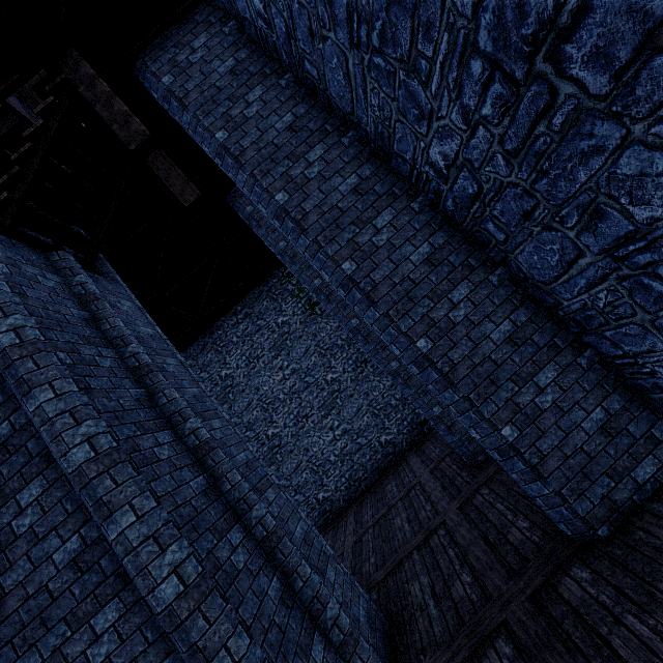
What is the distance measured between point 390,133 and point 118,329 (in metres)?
4.82

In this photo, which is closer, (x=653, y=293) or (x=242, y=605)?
(x=653, y=293)

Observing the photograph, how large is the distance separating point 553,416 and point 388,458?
1066cm

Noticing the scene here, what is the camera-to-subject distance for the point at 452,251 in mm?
4598

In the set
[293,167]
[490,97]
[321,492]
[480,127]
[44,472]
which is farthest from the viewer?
[321,492]

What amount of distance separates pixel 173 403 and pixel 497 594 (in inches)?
199

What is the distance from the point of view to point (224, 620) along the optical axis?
296 centimetres

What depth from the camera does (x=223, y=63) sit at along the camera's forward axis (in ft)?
18.0

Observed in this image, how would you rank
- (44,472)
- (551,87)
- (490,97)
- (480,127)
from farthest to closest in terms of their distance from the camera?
(44,472) → (480,127) → (490,97) → (551,87)

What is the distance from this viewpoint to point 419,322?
448 centimetres

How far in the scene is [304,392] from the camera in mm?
14680

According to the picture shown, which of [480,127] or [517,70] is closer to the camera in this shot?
[517,70]

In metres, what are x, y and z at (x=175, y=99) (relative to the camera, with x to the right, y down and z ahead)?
(-2.58, -3.83, 5.48)

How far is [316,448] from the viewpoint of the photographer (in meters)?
14.2

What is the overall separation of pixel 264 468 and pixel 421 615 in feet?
10.9

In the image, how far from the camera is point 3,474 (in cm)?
360

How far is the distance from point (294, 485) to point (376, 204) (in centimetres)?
1268

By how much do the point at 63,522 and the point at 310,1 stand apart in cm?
632

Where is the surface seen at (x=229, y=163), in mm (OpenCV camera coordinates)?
(-1618, -2670, 5258)

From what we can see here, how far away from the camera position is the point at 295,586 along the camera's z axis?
13.5ft

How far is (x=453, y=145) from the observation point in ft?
11.9

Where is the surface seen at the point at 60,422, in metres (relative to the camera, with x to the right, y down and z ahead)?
(-2.67, 0.89, 3.26)

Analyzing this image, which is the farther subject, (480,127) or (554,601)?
(554,601)
